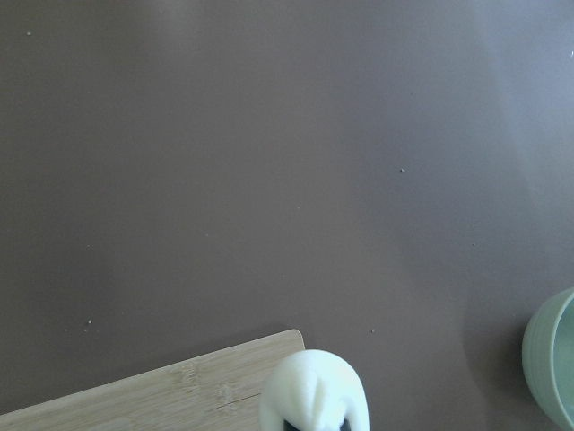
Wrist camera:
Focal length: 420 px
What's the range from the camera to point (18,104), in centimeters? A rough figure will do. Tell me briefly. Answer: The estimated depth of point (18,104) from the camera is 29 cm.
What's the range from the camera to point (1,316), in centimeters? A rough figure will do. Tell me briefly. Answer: The estimated depth of point (1,316) from the camera is 27 cm.
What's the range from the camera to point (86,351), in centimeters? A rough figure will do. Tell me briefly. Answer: The estimated depth of point (86,351) from the camera is 28 cm.
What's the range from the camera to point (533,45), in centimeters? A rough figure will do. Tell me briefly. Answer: The estimated depth of point (533,45) from the camera is 46 cm.
